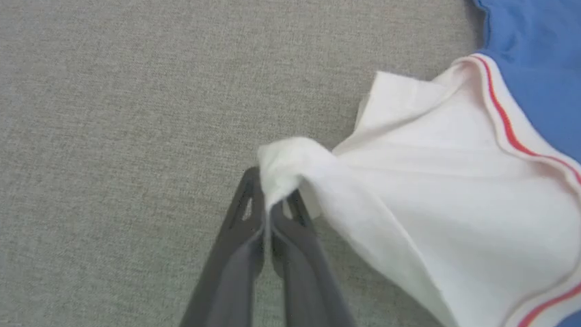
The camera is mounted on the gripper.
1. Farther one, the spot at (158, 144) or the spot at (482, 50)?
the spot at (482, 50)
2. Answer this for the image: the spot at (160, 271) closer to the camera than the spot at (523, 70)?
yes
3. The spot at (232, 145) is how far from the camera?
159 mm
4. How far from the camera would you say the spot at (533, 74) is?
180 mm
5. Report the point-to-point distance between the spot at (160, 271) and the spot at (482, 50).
198 mm
